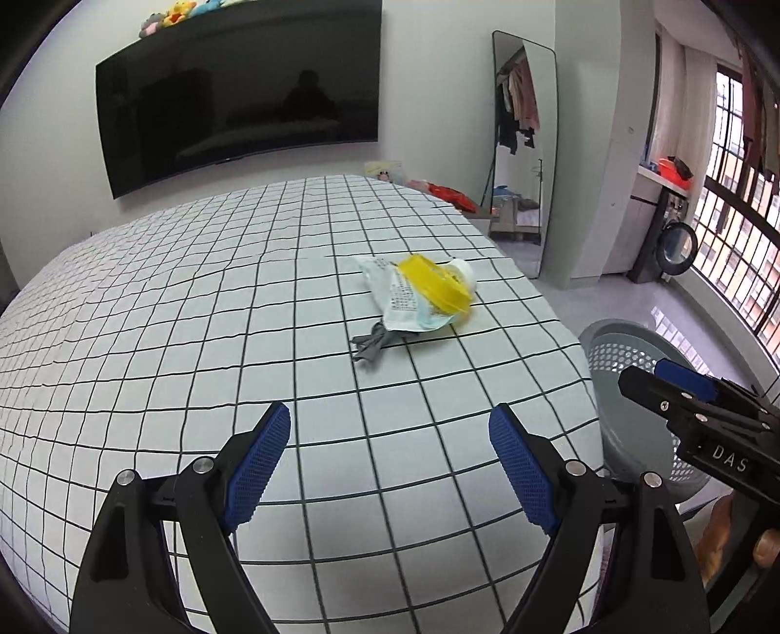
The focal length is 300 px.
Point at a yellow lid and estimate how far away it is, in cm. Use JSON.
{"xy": [437, 285], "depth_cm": 23.1}
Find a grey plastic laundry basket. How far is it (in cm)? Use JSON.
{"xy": [624, 337], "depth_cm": 33.3}
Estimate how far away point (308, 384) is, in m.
0.216
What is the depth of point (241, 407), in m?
0.196
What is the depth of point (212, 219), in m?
0.467
